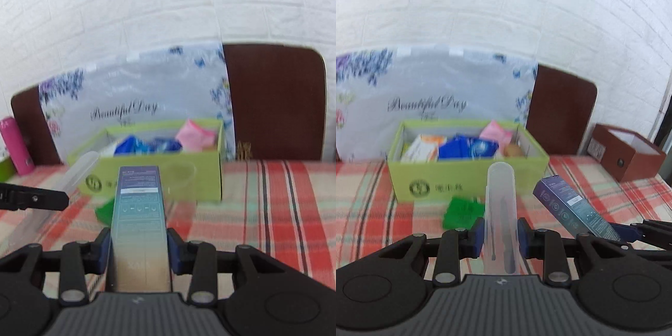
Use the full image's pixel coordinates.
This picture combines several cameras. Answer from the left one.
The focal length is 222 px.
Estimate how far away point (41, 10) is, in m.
0.432
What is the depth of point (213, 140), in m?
0.427
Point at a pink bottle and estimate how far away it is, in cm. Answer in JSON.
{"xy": [15, 146], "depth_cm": 61.8}
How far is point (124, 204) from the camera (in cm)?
14.8
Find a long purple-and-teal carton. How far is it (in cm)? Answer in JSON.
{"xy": [139, 212], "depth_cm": 14.1}
